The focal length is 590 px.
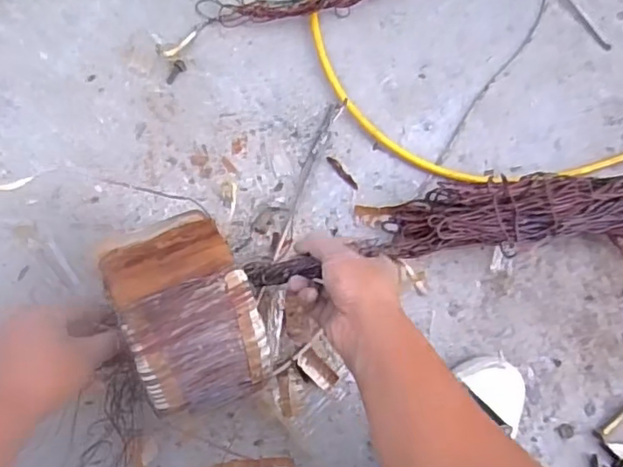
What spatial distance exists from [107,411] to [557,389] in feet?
1.598

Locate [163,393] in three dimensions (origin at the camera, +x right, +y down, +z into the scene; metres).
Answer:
(-0.107, 0.116, 0.414)

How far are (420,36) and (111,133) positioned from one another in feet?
1.149

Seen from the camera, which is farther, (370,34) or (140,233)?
(370,34)

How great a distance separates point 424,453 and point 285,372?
252mm

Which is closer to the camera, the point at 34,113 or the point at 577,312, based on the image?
the point at 34,113

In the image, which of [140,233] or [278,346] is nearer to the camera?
[140,233]

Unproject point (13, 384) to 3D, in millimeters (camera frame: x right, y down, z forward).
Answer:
(-201, 102, 375)

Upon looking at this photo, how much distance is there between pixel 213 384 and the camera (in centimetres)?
43.7

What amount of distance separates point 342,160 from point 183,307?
0.286 metres

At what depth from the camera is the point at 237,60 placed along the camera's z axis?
2.032 feet

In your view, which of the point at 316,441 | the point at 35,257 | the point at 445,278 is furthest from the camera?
the point at 445,278

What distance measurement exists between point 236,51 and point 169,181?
153mm

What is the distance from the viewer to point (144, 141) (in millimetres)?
582

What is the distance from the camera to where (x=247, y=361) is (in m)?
0.440

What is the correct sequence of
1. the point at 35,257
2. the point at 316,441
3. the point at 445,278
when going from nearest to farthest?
the point at 35,257 → the point at 316,441 → the point at 445,278

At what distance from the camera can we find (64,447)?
511mm

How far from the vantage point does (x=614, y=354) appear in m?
0.700

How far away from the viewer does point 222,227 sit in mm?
592

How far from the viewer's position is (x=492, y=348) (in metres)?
0.663

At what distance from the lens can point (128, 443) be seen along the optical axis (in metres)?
0.533

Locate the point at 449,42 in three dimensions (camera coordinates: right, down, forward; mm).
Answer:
(148, -207, 690)

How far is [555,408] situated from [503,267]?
166 millimetres
